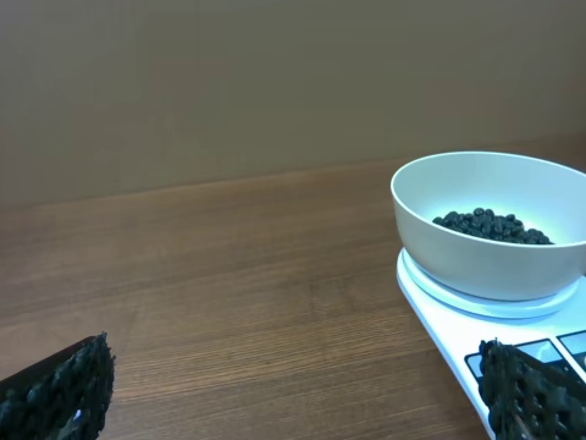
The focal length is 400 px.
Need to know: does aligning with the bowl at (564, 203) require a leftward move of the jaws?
Nope.
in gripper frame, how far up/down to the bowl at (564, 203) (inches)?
Down: 2.5 inches.
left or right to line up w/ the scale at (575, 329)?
Right.
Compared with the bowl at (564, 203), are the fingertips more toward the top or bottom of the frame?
Bottom.
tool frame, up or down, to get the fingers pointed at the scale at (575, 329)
Down.
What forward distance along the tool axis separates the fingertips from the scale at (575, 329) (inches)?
Approximately 6.0 inches.
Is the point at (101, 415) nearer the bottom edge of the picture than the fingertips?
Yep.
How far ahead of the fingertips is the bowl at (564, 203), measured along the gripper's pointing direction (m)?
Approximately 0.242 metres.
